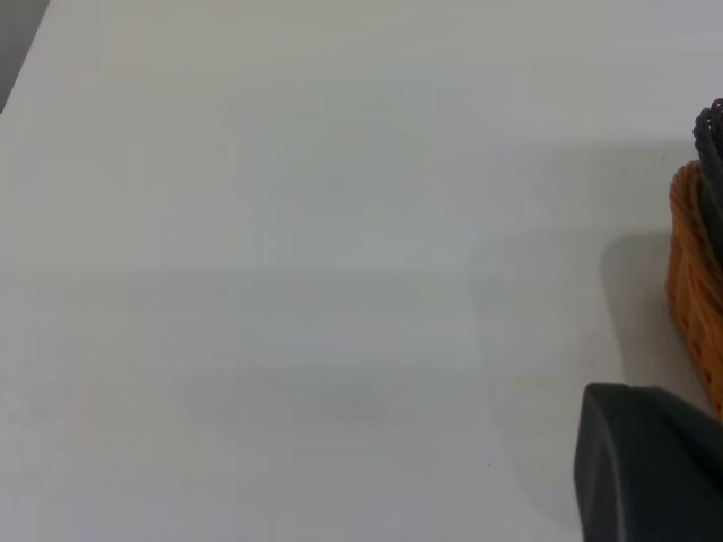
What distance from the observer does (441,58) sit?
0.48m

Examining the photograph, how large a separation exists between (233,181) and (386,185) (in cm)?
9.3

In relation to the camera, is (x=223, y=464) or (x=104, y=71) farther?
(x=104, y=71)

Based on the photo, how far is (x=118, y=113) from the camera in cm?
45.1

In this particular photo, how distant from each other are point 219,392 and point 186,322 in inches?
1.80

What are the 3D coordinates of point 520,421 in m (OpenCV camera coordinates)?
(0.073, 0.069, 0.337)

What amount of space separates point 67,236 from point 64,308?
0.05 meters

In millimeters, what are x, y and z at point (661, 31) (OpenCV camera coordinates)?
(204, -175, 489)

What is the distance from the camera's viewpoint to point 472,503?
1.037 feet

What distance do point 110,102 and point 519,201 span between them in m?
0.27

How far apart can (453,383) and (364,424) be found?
49 mm

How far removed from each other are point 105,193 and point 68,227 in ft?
0.10

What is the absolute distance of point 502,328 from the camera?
36.4 centimetres

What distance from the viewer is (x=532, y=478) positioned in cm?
32.2

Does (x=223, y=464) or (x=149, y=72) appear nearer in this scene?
(x=223, y=464)

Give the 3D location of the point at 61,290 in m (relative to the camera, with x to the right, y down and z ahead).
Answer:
(-0.167, 0.006, 0.379)

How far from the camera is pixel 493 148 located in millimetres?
433

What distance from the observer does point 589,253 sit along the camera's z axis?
390 millimetres

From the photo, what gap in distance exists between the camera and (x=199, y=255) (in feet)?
1.28

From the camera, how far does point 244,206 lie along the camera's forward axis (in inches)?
16.16
